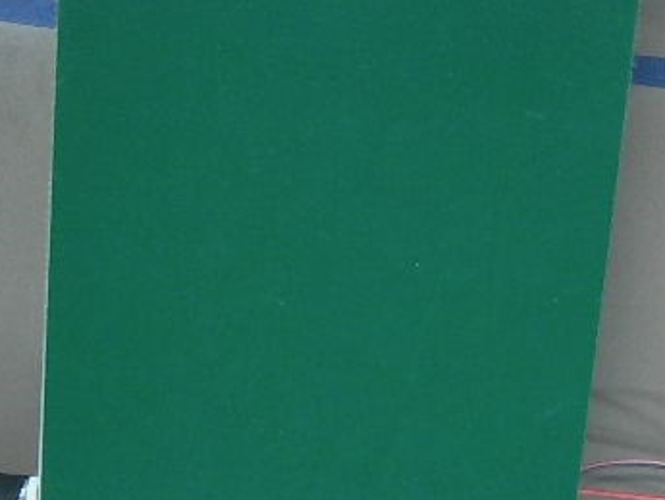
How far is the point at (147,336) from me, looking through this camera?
24 cm
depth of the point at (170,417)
24 cm
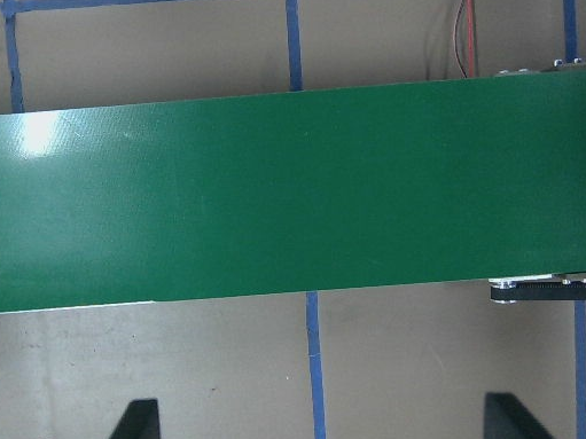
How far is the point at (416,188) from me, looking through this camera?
40 cm
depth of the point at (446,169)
40 cm
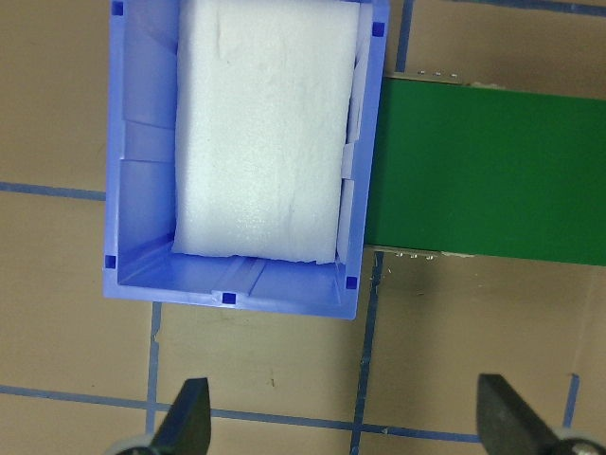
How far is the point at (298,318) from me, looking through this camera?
49 cm
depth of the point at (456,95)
39 cm
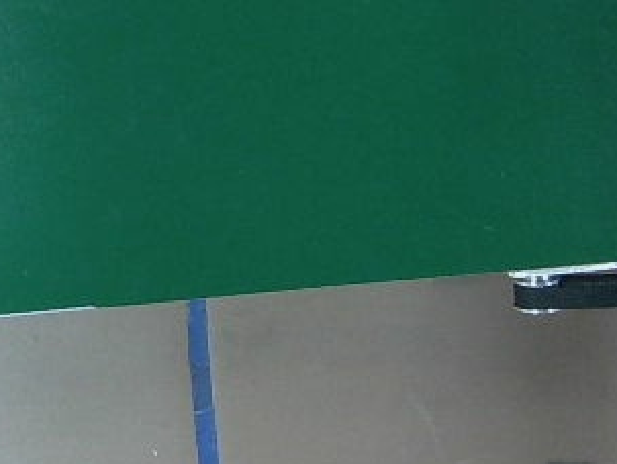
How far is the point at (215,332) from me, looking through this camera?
48 cm
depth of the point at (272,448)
49 cm
